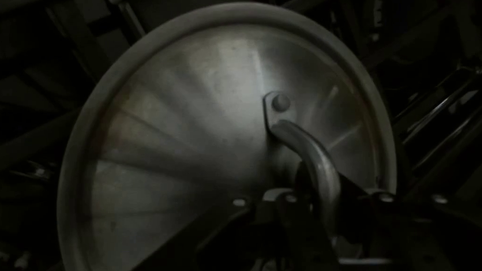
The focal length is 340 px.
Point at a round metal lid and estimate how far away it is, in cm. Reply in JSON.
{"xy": [171, 147], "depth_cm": 15.3}
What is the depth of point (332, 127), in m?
0.195
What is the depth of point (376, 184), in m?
0.217
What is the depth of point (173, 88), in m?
0.151
